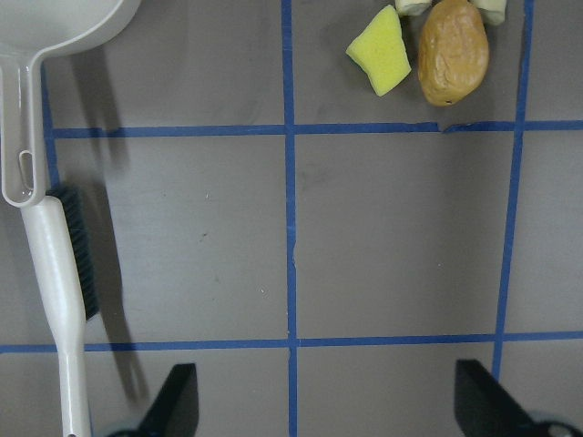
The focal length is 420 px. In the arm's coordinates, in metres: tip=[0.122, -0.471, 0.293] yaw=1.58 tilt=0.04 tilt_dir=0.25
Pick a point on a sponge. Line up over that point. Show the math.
Sponge: pixel (377, 49)
Going straight down, the gripper lands at: (303, 233)
Error right in the image: about 0.071 m
Error up in the image: about 0.176 m
Image right, in the arm's axes = (cos(yaw), sin(yaw)) = (cos(1.58), sin(1.58)) = (-0.009, 1.000)
Image up, in the arm's axes = (-sin(yaw), cos(yaw)) = (-1.000, -0.009)
Move = error right * image right + error up * image up = 0.071 * (-0.009, 1.000) + 0.176 * (-1.000, -0.009) = (-0.177, 0.069) m
Goal = tip + move = (0.122, -0.471) + (-0.177, 0.069) = (-0.055, -0.402) m
Distance to move = sqrt((-0.177)^2 + 0.069^2) = 0.190 m
Lined up to begin with (within 0.02 m)? 0.190 >= 0.02, so no
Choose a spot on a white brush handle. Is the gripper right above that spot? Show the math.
White brush handle: pixel (46, 223)
Going straight down, the gripper lands at: (303, 233)
Error right in the image: about -0.237 m
Error up in the image: about 0.027 m
Image right, in the arm's axes = (cos(yaw), sin(yaw)) = (cos(1.58), sin(1.58)) = (-0.009, 1.000)
Image up, in the arm's axes = (-sin(yaw), cos(yaw)) = (-1.000, -0.009)
Move = error right * image right + error up * image up = -0.237 * (-0.009, 1.000) + 0.027 * (-1.000, -0.009) = (-0.025, -0.237) m
Goal = tip + move = (0.122, -0.471) + (-0.025, -0.237) = (0.097, -0.708) m
Distance to move = sqrt((-0.025)^2 + (-0.237)^2) = 0.238 m
Lined up (within 0.02 m)? 0.238 >= 0.02, so no
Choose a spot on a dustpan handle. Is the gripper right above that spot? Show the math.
Dustpan handle: pixel (23, 157)
Going straight down, the gripper lands at: (303, 233)
Error right in the image: about -0.236 m
Error up in the image: about 0.087 m
Image right, in the arm's axes = (cos(yaw), sin(yaw)) = (cos(1.58), sin(1.58)) = (-0.009, 1.000)
Image up, in the arm's axes = (-sin(yaw), cos(yaw)) = (-1.000, -0.009)
Move = error right * image right + error up * image up = -0.236 * (-0.009, 1.000) + 0.087 * (-1.000, -0.009) = (-0.085, -0.237) m
Goal = tip + move = (0.122, -0.471) + (-0.085, -0.237) = (0.037, -0.708) m
Distance to move = sqrt((-0.085)^2 + (-0.237)^2) = 0.252 m
Lined up (within 0.02 m)? 0.252 >= 0.02, so no
